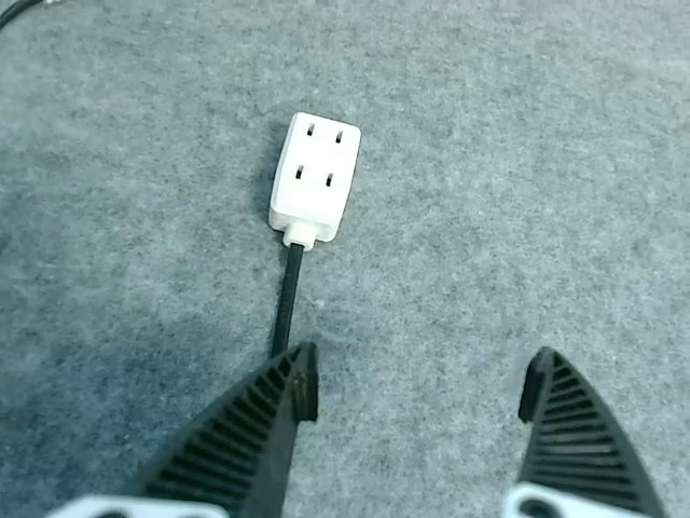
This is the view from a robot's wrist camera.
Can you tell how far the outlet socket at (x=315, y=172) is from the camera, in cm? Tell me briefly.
The outlet socket at (x=315, y=172) sits 19.4 centimeters from the camera.
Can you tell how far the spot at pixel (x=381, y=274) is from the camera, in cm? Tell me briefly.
The spot at pixel (x=381, y=274) sits 19.5 centimeters from the camera.
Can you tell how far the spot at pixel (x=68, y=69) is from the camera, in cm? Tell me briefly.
The spot at pixel (x=68, y=69) sits 21.5 centimeters from the camera.
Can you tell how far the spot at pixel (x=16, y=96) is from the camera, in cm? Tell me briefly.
The spot at pixel (x=16, y=96) sits 20.2 centimeters from the camera.
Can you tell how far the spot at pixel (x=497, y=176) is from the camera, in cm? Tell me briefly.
The spot at pixel (x=497, y=176) sits 23.4 centimeters from the camera.
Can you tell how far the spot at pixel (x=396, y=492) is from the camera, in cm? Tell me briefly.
The spot at pixel (x=396, y=492) sits 16.1 centimeters from the camera.
